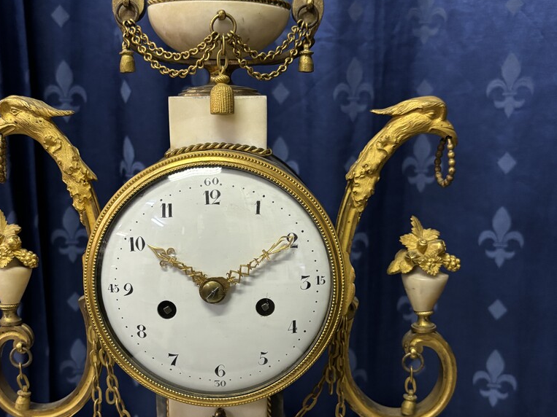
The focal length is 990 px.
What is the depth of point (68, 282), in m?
0.835
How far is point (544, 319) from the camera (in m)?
0.823
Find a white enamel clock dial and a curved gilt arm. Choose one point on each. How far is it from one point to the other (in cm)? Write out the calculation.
White enamel clock dial: pixel (211, 262), depth ≈ 61.0 cm
Curved gilt arm: pixel (347, 227), depth ≈ 64.8 cm
Offset in the image plane ≈ 9.1 cm
Depth offset = 64.8 − 61.0 = 3.8 cm
Straight-line distance = √(offset in the image plane² + depth offset²) = √(9.1² + 3.8²) = 9.9 cm
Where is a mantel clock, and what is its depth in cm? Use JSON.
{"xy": [215, 358], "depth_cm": 62.2}
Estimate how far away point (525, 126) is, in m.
0.788
